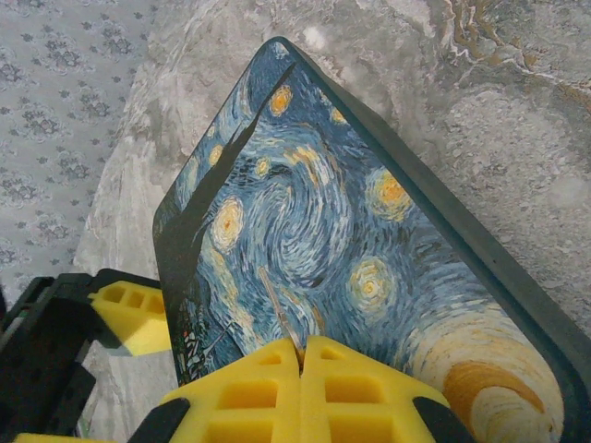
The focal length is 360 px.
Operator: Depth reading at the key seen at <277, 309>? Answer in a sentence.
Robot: The camera is separated from the key seen at <277, 309> by 11.9 cm.
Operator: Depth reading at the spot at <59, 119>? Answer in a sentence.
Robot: The camera is separated from the spot at <59, 119> by 59.4 cm.
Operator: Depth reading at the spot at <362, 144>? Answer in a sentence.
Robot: The camera is separated from the spot at <362, 144> by 10.6 cm.
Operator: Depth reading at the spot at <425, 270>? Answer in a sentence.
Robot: The camera is separated from the spot at <425, 270> by 8.5 cm.
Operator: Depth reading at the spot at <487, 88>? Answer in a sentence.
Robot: The camera is separated from the spot at <487, 88> by 16.2 cm.
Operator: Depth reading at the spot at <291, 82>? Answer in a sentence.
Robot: The camera is separated from the spot at <291, 82> by 13.7 cm.
